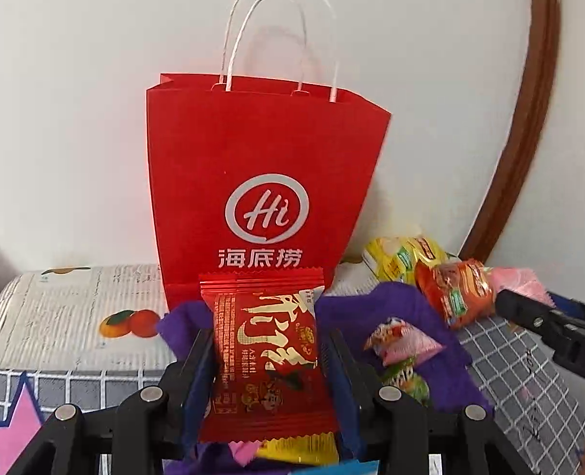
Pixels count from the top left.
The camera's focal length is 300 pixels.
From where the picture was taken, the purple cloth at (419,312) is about 38 centimeters away.
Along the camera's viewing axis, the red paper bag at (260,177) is 27 centimeters out.
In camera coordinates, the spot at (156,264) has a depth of 42 centimeters.
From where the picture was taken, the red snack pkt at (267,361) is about 10 centimeters away.
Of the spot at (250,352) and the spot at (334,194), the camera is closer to the spot at (250,352).
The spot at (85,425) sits 5 centimeters from the camera.
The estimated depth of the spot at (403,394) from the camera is 7 centimeters.
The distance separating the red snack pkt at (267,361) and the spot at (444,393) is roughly 31 centimeters.
